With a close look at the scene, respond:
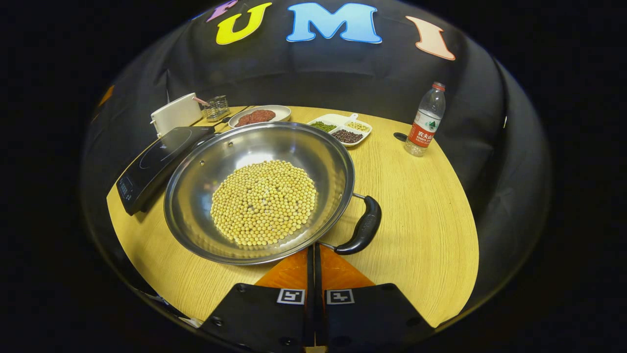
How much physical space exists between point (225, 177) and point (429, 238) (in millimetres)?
369

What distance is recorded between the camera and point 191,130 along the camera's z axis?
0.339 m

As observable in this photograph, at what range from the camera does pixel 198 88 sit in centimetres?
54.9

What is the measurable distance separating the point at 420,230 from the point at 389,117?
20.16 inches

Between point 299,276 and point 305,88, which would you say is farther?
point 305,88

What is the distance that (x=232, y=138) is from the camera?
0.849 ft

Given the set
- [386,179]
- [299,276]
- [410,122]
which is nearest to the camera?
[299,276]

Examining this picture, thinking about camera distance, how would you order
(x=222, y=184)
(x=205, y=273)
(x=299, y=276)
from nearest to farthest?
(x=299, y=276) → (x=205, y=273) → (x=222, y=184)

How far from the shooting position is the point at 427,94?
0.801 ft

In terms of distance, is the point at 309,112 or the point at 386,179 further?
the point at 309,112

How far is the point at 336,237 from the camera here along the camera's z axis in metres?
0.200

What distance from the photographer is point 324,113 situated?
527mm

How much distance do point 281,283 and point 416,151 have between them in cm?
41.3

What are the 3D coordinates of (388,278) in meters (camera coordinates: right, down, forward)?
(0.095, 0.143, 0.150)

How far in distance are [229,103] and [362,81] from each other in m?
0.666

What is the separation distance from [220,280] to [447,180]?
49.2cm

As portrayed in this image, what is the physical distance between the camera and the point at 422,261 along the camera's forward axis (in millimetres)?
160

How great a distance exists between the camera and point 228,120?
0.463 meters

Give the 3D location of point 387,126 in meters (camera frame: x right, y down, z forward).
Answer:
(0.250, -0.213, 0.474)

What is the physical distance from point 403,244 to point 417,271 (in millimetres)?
55

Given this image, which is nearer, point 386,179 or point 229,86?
point 386,179

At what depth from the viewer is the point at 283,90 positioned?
0.565m

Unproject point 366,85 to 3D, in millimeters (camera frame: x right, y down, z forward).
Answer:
(193, -404, 464)
